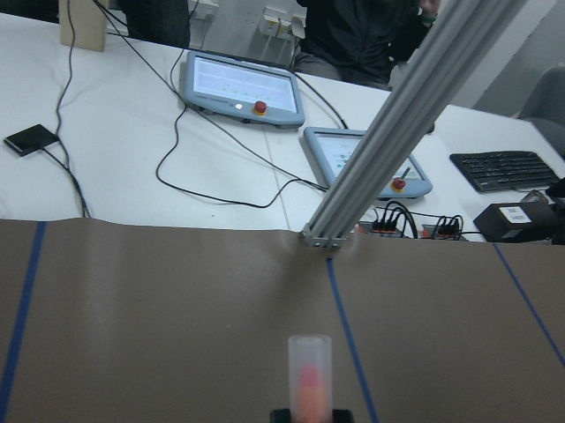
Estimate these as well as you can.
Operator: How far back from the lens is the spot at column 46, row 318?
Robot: 44.2 cm or so.
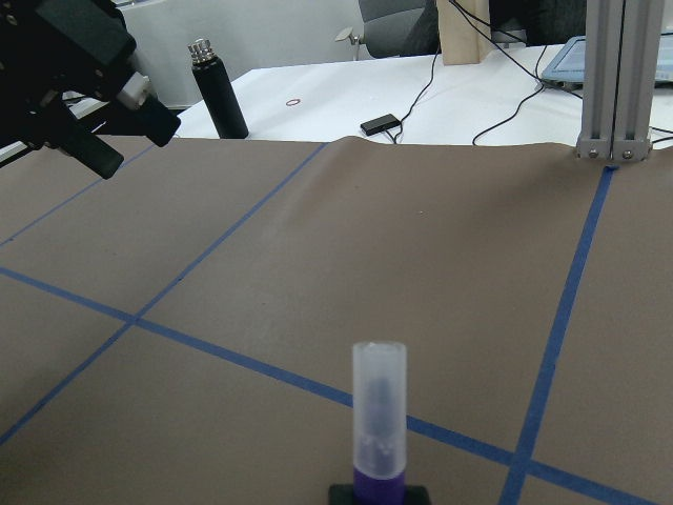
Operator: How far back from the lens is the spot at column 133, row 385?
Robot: 44.1 cm or so.
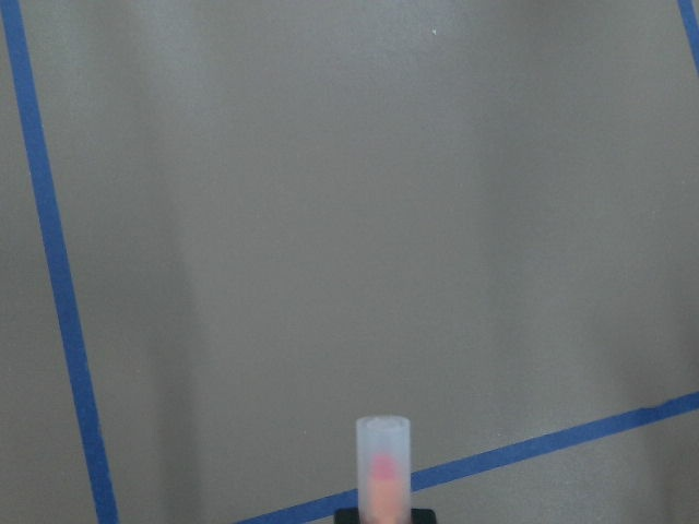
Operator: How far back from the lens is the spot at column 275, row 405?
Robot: 27.0 cm or so.
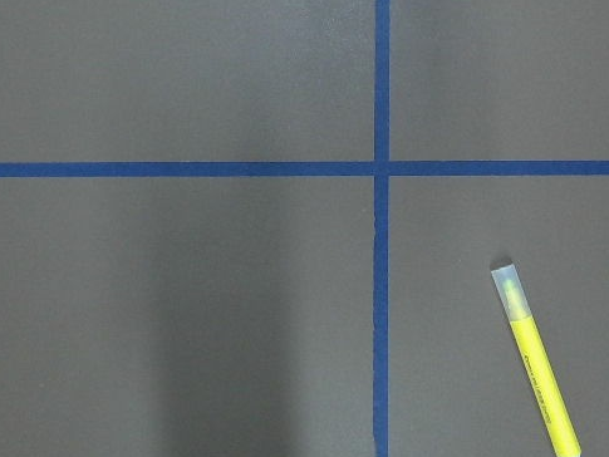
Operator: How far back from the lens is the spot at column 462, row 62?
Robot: 39.2 cm or so.
